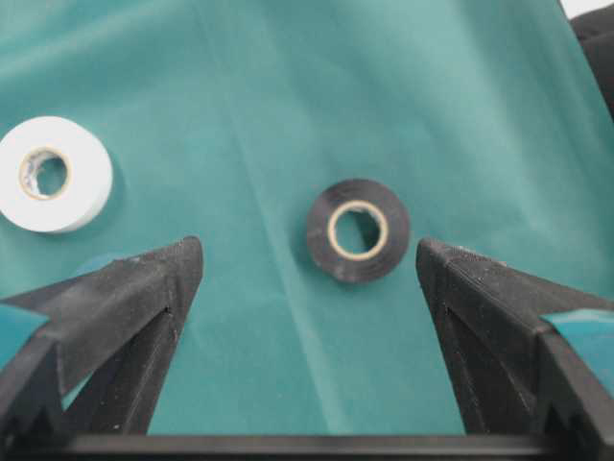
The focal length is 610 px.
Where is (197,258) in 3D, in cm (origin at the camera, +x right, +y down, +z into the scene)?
(-2.6, 0.9, 16.1)

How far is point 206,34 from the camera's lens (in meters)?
0.430

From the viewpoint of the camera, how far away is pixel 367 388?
1.316 feet

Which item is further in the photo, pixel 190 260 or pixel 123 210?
pixel 123 210

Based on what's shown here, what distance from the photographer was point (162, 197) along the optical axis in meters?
0.423

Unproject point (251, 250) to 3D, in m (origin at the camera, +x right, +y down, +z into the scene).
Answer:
(-0.031, 0.016, 0.415)

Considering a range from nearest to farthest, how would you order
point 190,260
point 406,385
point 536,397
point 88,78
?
1. point 536,397
2. point 190,260
3. point 406,385
4. point 88,78

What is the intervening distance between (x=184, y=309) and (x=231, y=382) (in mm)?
265

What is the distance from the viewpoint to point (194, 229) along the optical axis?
419 millimetres

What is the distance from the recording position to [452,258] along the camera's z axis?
13.9 centimetres

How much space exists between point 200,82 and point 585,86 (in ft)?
0.865

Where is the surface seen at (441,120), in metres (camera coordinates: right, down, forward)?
(0.098, -0.072, 0.414)

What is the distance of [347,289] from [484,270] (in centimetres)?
28.0

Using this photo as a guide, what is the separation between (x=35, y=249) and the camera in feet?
1.395

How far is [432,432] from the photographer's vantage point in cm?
39.6

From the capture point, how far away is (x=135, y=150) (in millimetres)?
427

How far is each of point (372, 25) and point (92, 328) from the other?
36.7cm

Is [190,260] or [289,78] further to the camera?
[289,78]

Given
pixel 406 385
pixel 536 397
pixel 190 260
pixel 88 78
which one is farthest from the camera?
pixel 88 78

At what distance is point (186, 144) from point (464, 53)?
20.1cm

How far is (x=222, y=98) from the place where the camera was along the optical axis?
427 millimetres

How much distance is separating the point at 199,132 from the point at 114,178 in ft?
0.221

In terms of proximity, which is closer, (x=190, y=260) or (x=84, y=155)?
(x=190, y=260)
